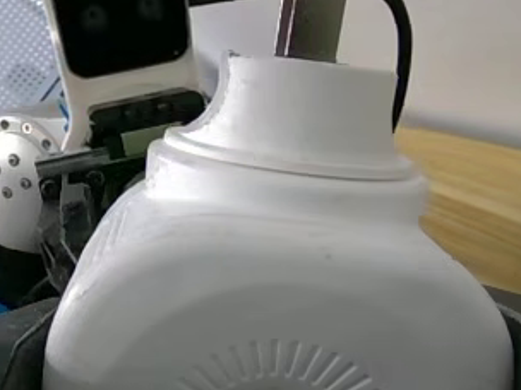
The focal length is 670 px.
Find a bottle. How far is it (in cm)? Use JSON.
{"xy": [276, 378], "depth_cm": 7.8}
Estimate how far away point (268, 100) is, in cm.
8.1
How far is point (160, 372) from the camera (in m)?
0.077
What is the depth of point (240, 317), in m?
0.076
